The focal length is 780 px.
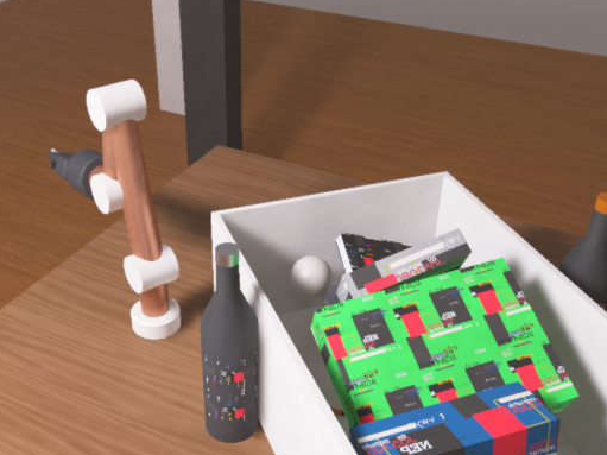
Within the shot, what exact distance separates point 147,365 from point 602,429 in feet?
2.145

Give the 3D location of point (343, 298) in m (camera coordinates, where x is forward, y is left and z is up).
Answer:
(1.049, -0.053, -0.095)

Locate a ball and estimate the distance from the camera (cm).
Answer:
(311,277), 120.3 cm

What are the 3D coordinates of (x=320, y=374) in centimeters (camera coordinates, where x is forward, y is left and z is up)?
(119.8, -2.5, -22.6)

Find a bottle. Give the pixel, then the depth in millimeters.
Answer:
[229,354], 992 millimeters

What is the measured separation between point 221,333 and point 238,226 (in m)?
0.255

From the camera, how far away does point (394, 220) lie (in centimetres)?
130.7

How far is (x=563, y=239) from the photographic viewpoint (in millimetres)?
1556

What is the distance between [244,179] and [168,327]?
1.794 ft

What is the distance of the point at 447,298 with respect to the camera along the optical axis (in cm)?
101.0

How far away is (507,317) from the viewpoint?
1.005 meters

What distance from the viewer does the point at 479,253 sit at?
1.236 meters

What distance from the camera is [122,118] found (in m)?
1.117

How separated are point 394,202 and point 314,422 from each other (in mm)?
508

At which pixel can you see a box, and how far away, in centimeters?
[406,266], 102.5 centimeters

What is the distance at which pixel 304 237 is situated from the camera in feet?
4.116

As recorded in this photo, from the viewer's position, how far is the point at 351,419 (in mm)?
950
